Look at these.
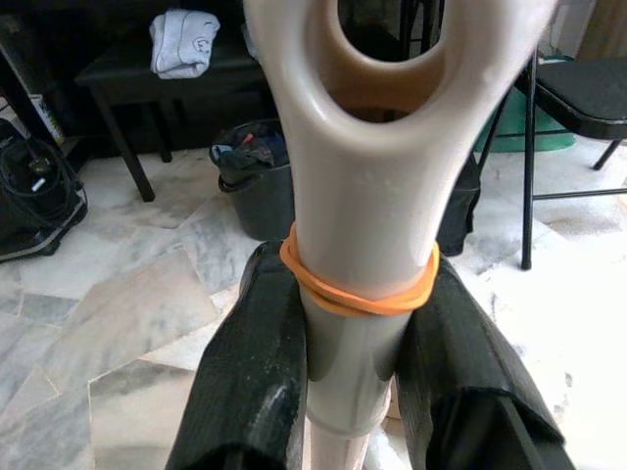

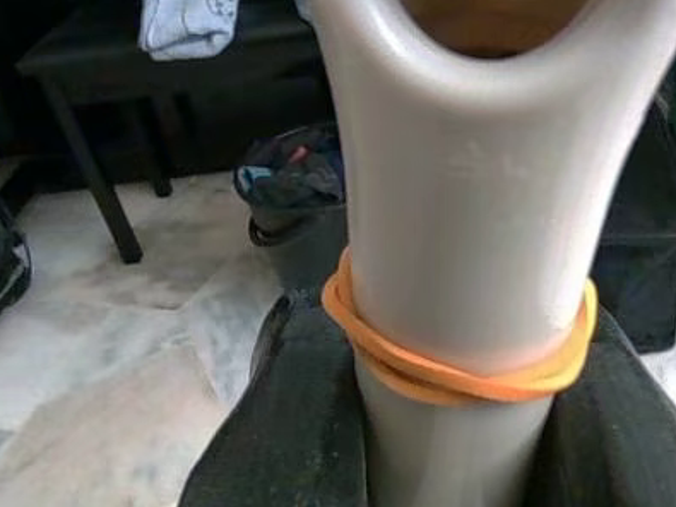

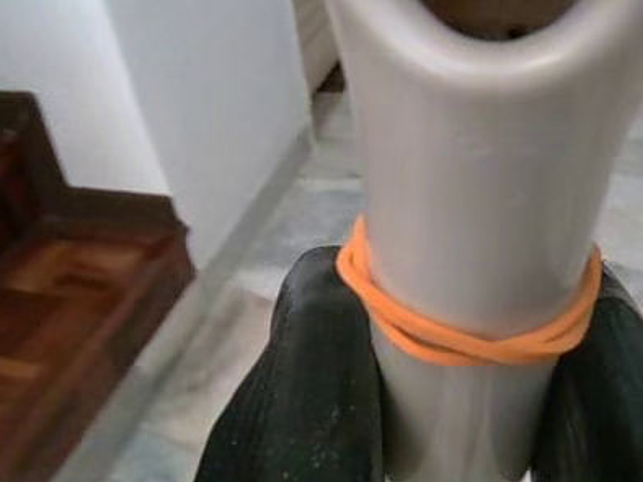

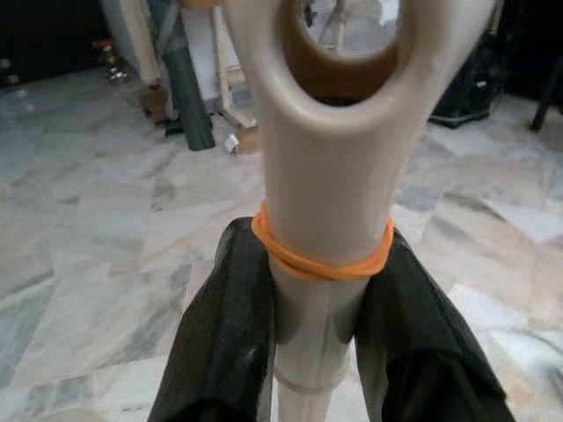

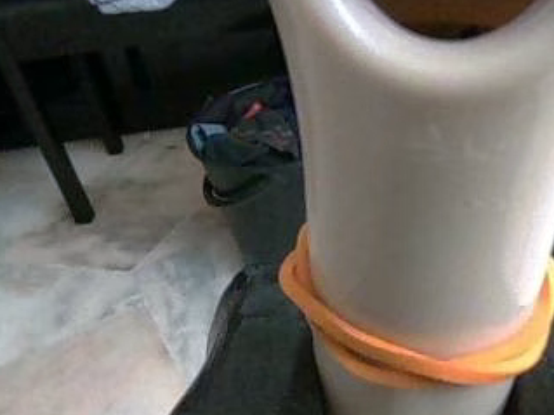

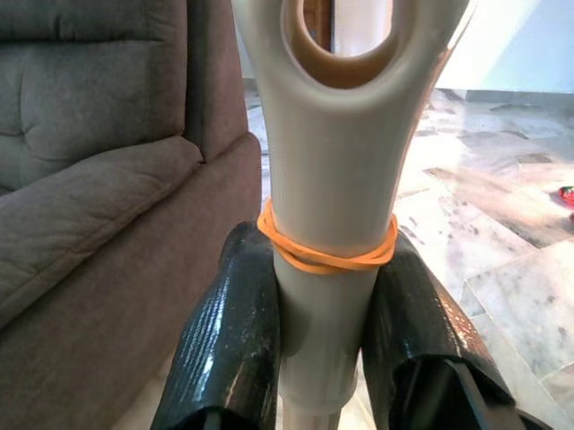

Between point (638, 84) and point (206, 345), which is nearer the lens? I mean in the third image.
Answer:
Point (638, 84) is closer to the camera.
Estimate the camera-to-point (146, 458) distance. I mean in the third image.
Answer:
Its depth is about 0.989 m.
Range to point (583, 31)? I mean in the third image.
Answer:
It's roughly 0.065 m from the lens.
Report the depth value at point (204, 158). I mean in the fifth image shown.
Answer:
About 1.061 m from the camera.
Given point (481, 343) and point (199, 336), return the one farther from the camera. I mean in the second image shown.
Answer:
Point (199, 336), I'd say.
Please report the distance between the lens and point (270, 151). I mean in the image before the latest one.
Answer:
About 1.030 m from the camera.
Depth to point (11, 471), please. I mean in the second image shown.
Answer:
The depth is 1.057 m.
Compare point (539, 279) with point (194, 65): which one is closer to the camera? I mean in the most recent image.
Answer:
Should be point (194, 65).
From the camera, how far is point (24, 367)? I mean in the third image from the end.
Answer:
That's 0.897 m.
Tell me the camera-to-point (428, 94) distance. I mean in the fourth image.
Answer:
Point (428, 94) sits about 0.070 m away.
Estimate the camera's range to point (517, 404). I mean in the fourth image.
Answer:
That's 0.747 m.
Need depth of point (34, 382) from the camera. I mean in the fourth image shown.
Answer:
Approximately 0.863 m.
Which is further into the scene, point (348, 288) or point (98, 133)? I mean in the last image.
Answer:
Point (98, 133) is the farther one.
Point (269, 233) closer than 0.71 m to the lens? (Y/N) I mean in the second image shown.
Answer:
N.
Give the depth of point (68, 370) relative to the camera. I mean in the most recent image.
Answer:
Maybe 0.524 m.
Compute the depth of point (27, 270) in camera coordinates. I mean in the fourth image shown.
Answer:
Approximately 1.165 m.
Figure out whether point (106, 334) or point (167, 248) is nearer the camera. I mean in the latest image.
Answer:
It's point (106, 334).
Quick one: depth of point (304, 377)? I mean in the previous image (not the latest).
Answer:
0.065 m or so.
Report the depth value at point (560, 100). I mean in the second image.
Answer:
About 0.066 m.
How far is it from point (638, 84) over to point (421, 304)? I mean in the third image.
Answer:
It's about 0.036 m.
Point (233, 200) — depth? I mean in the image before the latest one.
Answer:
The camera is 1.062 m from point (233, 200).
